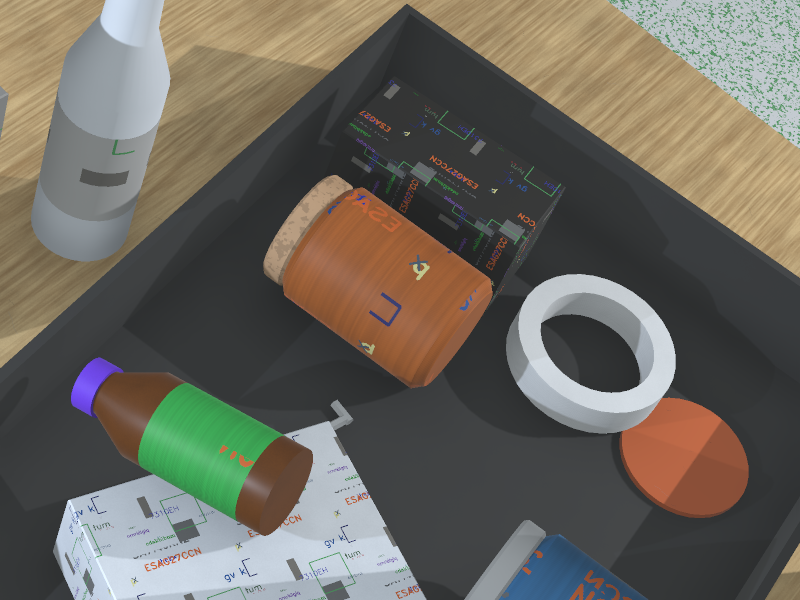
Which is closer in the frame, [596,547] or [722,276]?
[596,547]

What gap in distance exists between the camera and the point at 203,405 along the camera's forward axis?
1.004m

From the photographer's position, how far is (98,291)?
1060 mm

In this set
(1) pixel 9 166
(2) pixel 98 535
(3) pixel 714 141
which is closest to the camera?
(2) pixel 98 535

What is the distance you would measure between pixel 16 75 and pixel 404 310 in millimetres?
314

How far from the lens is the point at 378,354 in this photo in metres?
1.137

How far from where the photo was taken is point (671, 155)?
1.364 meters

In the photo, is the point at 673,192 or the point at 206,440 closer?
the point at 206,440

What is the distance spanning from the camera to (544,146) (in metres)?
1.267

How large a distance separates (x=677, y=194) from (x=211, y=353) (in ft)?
1.053

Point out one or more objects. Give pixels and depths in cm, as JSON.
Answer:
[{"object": "coaster", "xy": [685, 459], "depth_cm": 119.6}]

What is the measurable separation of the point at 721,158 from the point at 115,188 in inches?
18.84

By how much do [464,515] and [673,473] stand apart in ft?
0.476

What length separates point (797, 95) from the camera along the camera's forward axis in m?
2.788

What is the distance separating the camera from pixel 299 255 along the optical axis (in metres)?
1.131

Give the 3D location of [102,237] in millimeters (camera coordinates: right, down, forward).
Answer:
(-178, -37, 1148)

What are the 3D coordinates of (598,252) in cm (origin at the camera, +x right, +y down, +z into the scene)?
(13.3, -3.2, 128.4)

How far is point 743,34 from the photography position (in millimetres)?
2835
